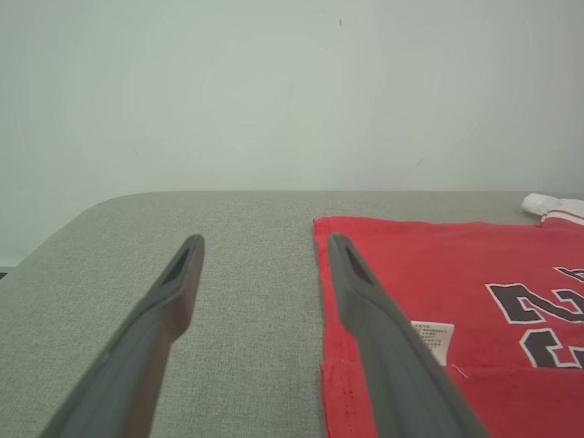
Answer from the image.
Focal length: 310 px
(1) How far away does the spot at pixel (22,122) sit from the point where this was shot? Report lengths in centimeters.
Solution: 60.3 cm
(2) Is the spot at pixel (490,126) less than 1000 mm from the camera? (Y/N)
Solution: Y
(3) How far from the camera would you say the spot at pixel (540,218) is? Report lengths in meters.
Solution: 0.415 m
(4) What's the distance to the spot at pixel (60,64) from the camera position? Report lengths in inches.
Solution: 22.1 in
